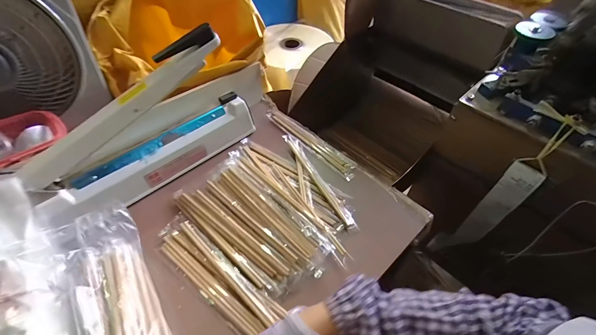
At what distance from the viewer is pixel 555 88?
1.973 feet

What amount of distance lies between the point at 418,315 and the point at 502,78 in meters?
0.50

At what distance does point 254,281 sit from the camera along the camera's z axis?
45.9 centimetres

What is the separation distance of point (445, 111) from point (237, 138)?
527 millimetres

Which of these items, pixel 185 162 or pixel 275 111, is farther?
pixel 275 111

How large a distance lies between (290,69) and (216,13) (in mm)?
455

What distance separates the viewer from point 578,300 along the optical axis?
58.6 cm

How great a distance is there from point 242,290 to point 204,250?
97 millimetres

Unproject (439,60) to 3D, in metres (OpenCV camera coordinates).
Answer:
(0.326, -0.248, 0.681)

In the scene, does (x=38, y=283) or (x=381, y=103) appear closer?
(x=38, y=283)

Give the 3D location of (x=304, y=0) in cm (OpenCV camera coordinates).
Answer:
(3.3, -81.9, 144.5)

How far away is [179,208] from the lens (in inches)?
21.32

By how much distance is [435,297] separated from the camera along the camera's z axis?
317 millimetres

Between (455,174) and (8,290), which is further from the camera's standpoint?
(455,174)

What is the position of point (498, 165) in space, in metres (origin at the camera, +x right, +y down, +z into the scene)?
(0.395, -0.004, 0.581)

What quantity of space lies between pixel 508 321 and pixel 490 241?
468mm

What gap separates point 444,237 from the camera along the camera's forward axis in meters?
0.77

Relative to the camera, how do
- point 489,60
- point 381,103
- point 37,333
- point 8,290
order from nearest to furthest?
point 37,333, point 8,290, point 489,60, point 381,103

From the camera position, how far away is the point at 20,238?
1.317 feet

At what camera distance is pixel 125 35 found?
2.340 feet

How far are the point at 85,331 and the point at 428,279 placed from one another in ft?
3.02

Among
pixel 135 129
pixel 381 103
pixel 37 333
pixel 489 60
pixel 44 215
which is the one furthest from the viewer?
pixel 381 103

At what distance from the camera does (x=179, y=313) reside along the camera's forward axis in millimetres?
434
